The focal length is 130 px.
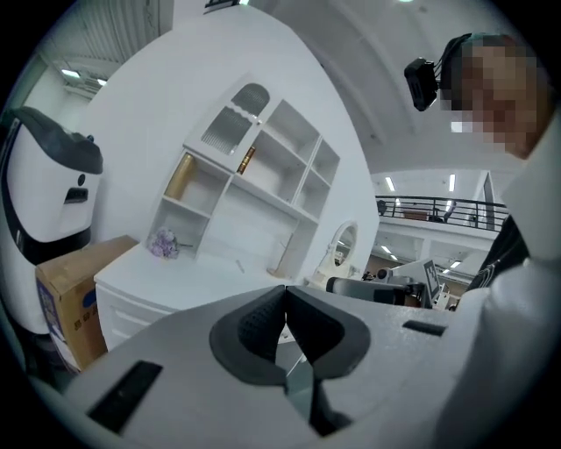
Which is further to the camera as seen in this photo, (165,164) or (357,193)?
(357,193)

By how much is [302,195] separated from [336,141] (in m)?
0.850

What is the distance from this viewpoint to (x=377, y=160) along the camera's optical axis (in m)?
4.333

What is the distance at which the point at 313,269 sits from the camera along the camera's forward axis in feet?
4.674

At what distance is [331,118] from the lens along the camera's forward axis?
1.266 m

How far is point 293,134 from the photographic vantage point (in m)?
1.011

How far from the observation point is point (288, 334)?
19.27 inches

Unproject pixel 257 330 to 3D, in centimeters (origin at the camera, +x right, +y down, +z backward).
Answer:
(-1.6, 6.7, -6.9)

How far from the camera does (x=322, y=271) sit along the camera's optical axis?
4.606 feet

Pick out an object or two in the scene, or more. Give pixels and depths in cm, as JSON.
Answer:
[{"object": "desk", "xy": [166, 285], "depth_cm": 33.3}]

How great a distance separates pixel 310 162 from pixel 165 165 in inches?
38.87

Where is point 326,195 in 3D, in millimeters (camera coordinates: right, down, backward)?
(354, -218, -1027)

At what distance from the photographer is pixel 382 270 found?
189 millimetres

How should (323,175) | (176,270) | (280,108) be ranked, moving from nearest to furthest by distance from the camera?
(176,270), (280,108), (323,175)

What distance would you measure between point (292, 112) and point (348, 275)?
212.8 centimetres

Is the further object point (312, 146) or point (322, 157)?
point (322, 157)

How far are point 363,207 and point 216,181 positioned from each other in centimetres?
198.6

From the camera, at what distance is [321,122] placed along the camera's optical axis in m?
1.186
